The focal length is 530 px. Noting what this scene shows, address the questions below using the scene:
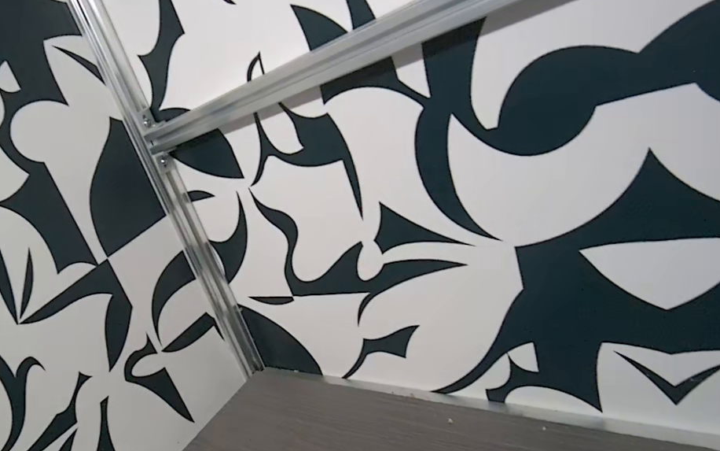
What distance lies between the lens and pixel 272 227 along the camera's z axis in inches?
30.33

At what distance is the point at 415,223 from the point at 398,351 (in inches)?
7.41

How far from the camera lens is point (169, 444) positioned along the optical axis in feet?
2.593

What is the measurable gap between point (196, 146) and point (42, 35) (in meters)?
0.254

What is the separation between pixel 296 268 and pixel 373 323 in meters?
0.135

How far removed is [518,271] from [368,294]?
19.5 centimetres

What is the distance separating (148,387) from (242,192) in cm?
32.7

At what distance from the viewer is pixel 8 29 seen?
0.658 meters

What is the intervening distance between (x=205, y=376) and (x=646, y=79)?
68.7 centimetres

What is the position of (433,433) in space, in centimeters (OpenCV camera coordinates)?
(8.3, 23.1, 63.8)

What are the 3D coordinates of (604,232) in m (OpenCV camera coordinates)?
(0.209, 0.013, 0.556)

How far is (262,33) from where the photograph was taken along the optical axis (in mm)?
633

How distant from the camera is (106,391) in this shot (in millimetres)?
712

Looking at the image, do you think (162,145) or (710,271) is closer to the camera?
(710,271)

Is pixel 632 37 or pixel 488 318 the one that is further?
pixel 488 318

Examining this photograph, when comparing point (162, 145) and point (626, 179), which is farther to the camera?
point (162, 145)

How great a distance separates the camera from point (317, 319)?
805 mm

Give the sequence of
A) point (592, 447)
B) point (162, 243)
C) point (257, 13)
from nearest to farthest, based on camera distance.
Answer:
point (592, 447) < point (257, 13) < point (162, 243)

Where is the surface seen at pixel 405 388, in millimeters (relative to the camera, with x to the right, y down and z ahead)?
(60, 215, 752)

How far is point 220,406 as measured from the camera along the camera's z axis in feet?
2.897

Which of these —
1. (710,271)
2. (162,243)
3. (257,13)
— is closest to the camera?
(710,271)

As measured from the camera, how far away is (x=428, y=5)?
0.507m

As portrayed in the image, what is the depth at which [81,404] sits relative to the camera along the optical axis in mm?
677
